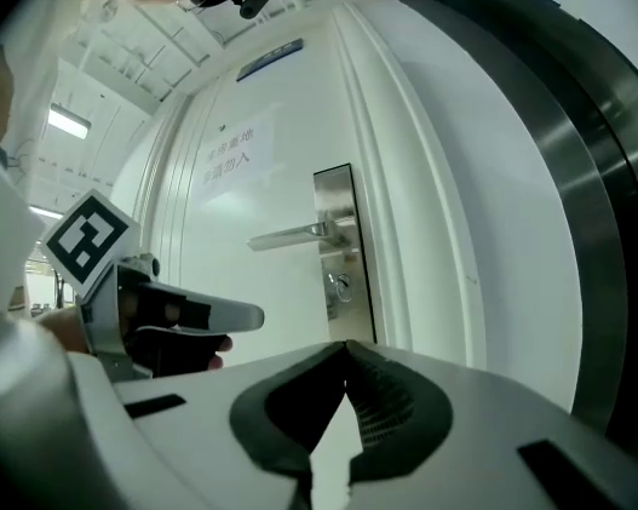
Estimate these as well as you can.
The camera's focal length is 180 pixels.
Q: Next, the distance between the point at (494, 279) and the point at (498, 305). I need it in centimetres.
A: Roughly 3.4 centimetres.
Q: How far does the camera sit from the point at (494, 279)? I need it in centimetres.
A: Roughly 16.4 centimetres.
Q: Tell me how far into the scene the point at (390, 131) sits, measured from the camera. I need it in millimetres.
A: Roughly 226 millimetres.
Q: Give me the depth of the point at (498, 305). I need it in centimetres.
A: Roughly 15.8 centimetres.
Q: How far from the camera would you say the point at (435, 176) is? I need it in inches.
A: Roughly 7.3 inches.
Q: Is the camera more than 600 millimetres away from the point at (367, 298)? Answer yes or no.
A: No.
